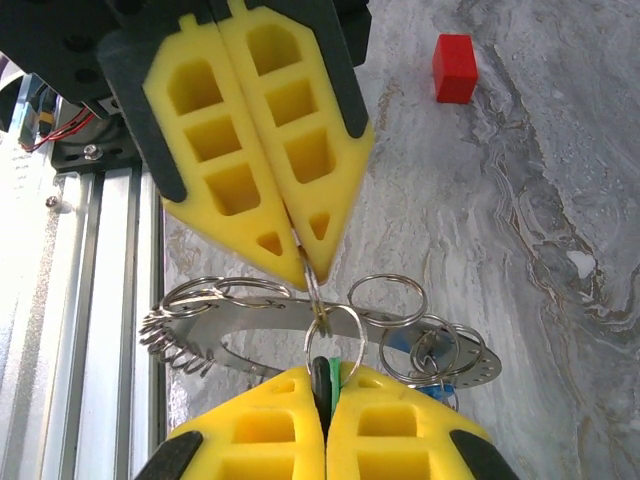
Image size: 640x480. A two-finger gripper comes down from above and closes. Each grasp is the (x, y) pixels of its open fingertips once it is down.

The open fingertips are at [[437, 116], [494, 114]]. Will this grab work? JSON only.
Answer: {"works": false, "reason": "misses"}

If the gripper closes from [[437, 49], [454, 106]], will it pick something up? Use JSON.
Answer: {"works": true}

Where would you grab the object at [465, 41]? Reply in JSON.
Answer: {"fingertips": [[410, 65], [488, 77]]}

